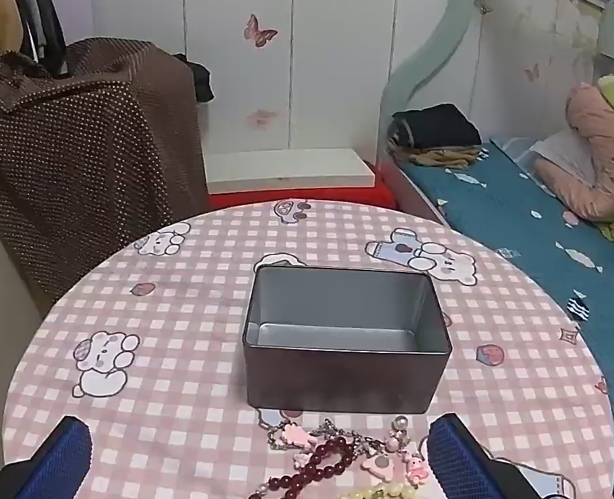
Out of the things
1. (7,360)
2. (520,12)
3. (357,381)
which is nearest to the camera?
(357,381)

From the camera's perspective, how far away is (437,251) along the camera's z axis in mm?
501

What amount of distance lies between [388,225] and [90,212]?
69.9 cm

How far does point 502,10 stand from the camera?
1463 mm

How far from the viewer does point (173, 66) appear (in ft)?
3.589

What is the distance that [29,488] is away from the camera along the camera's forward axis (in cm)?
6.3

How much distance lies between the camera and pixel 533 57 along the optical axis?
1.588 meters

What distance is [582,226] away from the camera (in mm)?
1237

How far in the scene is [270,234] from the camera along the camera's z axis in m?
0.517

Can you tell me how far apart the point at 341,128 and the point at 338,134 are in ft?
0.106

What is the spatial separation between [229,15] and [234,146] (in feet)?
1.792

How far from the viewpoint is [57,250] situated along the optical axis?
3.138 ft

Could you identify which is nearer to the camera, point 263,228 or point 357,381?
point 357,381

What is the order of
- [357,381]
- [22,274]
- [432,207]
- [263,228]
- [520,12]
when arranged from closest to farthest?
[357,381]
[263,228]
[22,274]
[432,207]
[520,12]

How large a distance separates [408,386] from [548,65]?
1.980 metres

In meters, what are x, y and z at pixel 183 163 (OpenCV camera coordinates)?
(-0.341, -0.247, 1.130)

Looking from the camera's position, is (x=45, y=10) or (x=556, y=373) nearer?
(x=556, y=373)

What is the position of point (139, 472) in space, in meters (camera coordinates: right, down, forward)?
(-0.115, 0.154, 0.245)

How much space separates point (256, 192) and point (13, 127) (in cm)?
85.4

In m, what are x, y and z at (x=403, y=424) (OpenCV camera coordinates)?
(0.075, 0.129, 0.288)

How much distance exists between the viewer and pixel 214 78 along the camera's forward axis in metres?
1.511

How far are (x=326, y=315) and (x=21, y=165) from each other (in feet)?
2.819

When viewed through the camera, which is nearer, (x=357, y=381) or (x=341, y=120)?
(x=357, y=381)
